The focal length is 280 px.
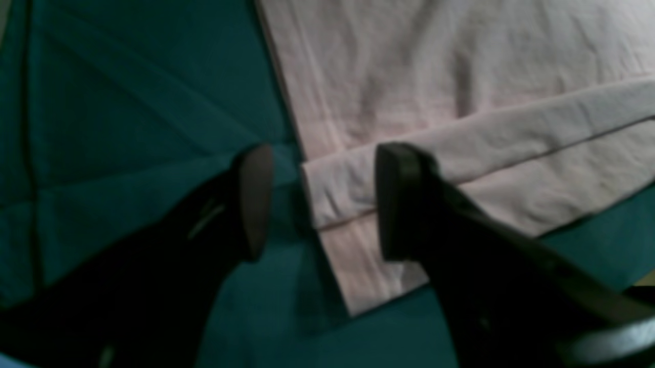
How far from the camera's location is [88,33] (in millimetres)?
187

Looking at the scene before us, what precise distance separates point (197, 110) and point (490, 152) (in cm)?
20.9

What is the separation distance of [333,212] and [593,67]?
0.909 feet

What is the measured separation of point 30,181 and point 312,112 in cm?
17.9

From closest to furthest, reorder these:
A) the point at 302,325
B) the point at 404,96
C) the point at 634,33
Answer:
the point at 302,325 < the point at 404,96 < the point at 634,33

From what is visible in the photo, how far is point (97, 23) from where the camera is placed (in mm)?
190

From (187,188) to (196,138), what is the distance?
34 millimetres

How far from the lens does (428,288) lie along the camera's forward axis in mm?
191

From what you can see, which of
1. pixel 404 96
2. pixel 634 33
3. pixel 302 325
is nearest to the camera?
pixel 302 325

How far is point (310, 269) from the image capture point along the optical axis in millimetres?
182

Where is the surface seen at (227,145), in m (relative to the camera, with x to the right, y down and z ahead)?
(-0.071, -0.028, 0.188)

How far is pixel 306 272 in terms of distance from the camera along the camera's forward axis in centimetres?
18.1

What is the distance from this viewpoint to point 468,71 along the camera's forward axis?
0.227 metres

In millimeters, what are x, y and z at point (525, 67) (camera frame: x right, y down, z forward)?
(166, -102, 237)

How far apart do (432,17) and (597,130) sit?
16.6 cm

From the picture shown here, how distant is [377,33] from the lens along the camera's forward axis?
0.221 m

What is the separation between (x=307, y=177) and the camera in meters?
0.175

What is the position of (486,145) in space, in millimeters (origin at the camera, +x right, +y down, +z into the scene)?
(111, -30, 200)

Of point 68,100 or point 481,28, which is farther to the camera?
point 481,28

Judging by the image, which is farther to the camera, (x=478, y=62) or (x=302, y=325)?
(x=478, y=62)

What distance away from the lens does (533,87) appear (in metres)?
0.234

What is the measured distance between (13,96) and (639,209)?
0.470m

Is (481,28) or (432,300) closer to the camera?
(432,300)
